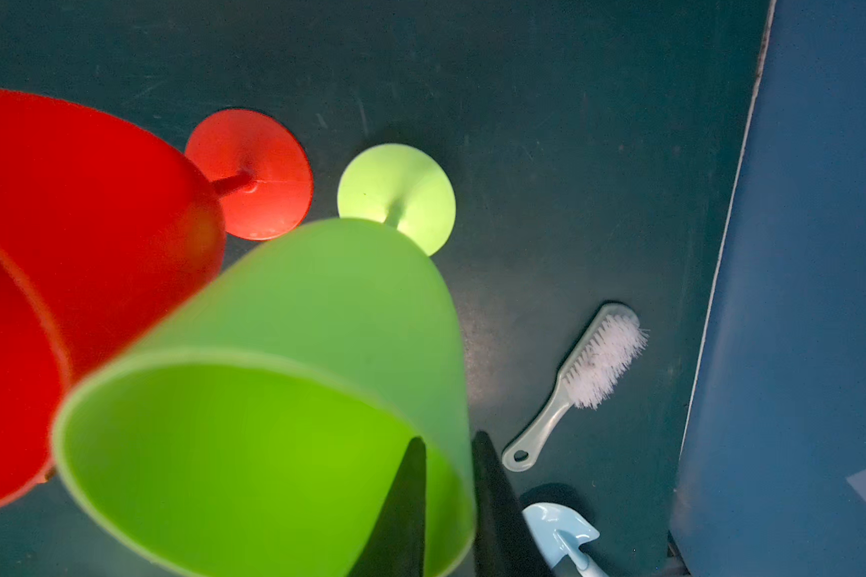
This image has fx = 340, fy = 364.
Q: Please report the distance between the fingertips and the red cup. Give it in inches.
A: 3.9 inches.
